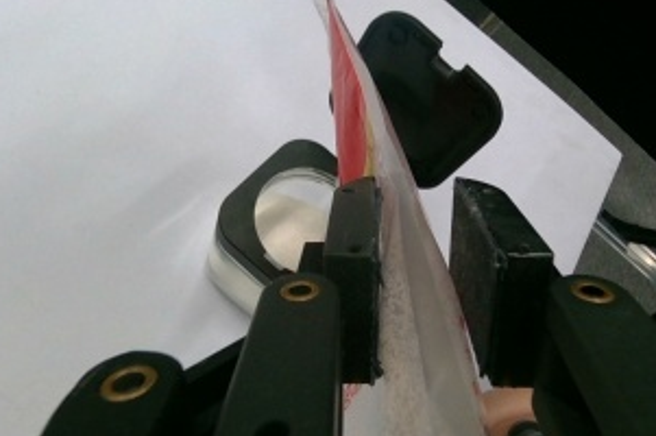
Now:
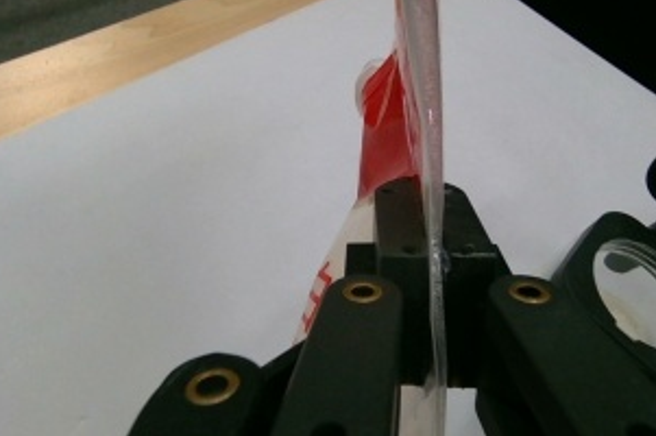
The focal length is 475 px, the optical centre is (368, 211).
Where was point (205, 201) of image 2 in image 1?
out of view
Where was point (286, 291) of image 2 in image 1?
out of view
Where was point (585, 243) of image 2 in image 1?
[258, 171]
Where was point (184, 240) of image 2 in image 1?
out of view
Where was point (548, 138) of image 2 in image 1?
[316, 52]
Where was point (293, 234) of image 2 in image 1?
out of view
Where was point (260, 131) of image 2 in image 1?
out of view
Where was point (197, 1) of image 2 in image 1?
out of view
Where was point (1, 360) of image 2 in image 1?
out of view
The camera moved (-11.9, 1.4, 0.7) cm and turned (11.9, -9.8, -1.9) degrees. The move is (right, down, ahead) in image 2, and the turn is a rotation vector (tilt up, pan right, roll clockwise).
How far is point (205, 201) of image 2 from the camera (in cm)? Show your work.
Same point in image 1: out of view, so can't triangulate
Depth ≈ 28.2 cm
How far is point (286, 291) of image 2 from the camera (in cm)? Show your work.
Same point in image 1: out of view, so can't triangulate
Depth ≈ 26.5 cm
